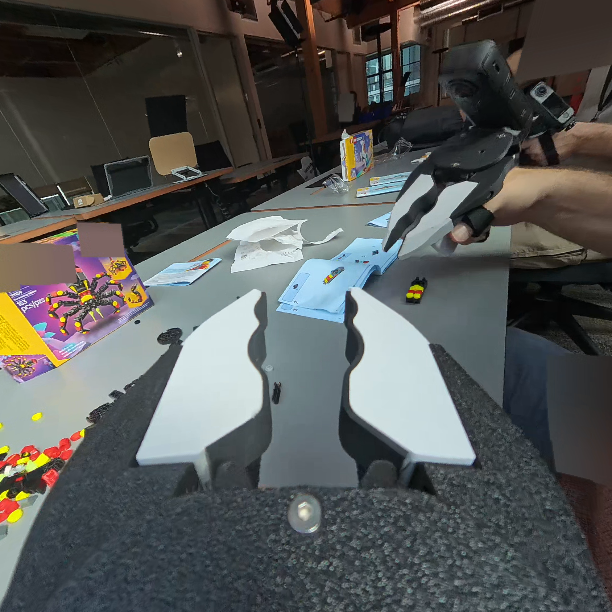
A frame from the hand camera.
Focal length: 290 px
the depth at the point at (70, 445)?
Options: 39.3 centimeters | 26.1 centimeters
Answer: 26.1 centimeters
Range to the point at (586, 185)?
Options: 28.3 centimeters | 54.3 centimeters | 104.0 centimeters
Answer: 28.3 centimeters
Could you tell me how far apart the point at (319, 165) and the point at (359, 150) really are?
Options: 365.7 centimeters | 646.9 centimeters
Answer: 365.7 centimeters
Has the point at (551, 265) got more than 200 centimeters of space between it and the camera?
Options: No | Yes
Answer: No
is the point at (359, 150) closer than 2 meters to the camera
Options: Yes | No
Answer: Yes
